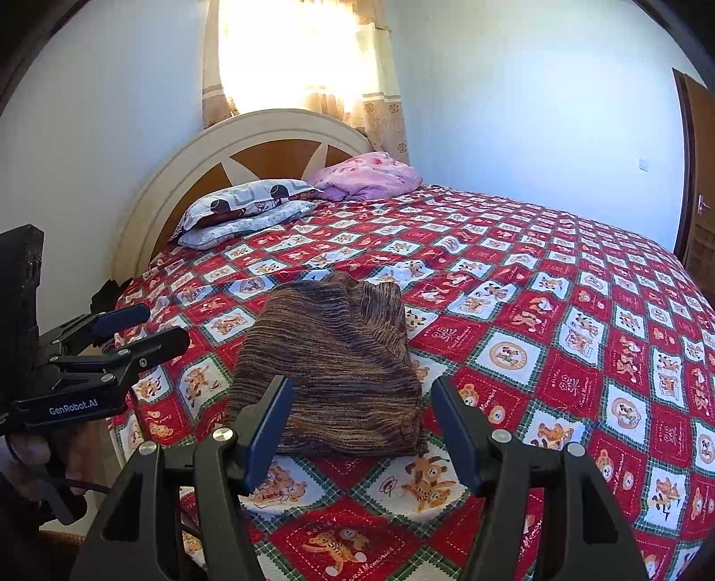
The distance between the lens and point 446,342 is 35.9 centimetres.
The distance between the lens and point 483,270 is 54.5 centimetres.
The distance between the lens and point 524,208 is 107.0 centimetres.
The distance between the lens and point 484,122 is 181.2 centimetres.
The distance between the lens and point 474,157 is 204.6 centimetres.
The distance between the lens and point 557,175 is 161.0 centimetres.
